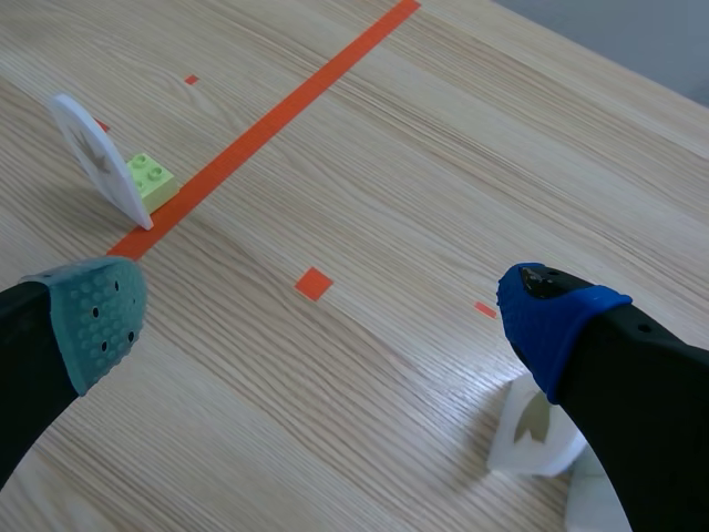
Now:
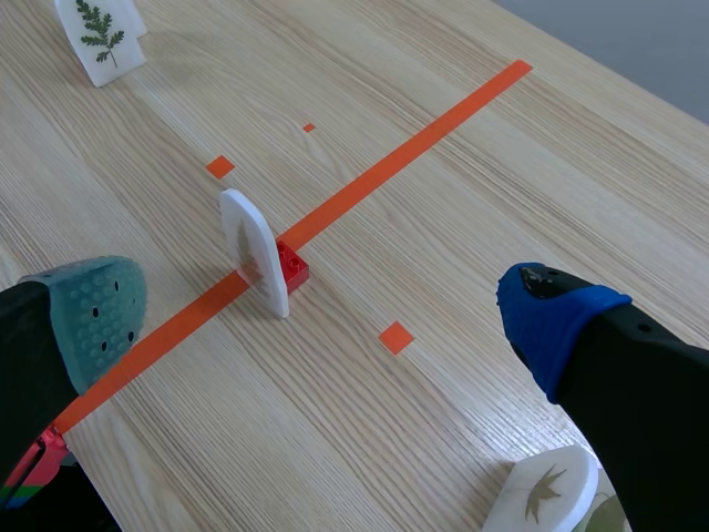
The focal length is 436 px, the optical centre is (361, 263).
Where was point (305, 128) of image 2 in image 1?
[187, 80]
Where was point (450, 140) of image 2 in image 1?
[346, 80]
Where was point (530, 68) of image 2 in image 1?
[418, 5]
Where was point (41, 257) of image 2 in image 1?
out of view
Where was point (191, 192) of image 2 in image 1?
[59, 160]
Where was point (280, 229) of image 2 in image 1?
[171, 189]
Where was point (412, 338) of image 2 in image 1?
[331, 282]
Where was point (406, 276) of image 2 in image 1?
[316, 220]
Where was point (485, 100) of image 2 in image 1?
[378, 38]
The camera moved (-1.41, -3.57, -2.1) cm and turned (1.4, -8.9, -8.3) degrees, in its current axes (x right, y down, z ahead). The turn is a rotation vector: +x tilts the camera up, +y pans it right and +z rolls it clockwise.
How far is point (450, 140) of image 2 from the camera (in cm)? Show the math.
In image 1: (346, 80)
Lens distortion: small
Without the rotation = (346, 80) rotated by (-1.4, 8.9, 8.3) degrees = (440, 95)
Shift in y = 95 − 140 = -45 px
Pixels from centre = 95 − 263 = -168 px
Depth = (focal length × move down − pixels from centre × move ahead) ÷ shift = (436 × (-3.57) − (-168) × (-2.1)) ÷ (-45) = (-1556.52 − 352.8) ÷ (-45) = -1909.32 ÷ (-45) = 42.4 cm
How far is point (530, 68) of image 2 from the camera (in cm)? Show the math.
In image 1: (418, 5)
Lens distortion: small
Without the rotation = (418, 5) rotated by (-1.4, 8.9, 8.3) degrees = (525, 25)
Shift in y = 25 − 68 = -43 px
Pixels from centre = 25 − 263 = -238 px
Depth = (focal length × move down − pixels from centre × move ahead) ÷ shift = (436 × (-3.57) − (-238) × (-2.1)) ÷ (-43) = (-1556.52 − 499.8) ÷ (-43) = -2056.32 ÷ (-43) = 47.8 cm
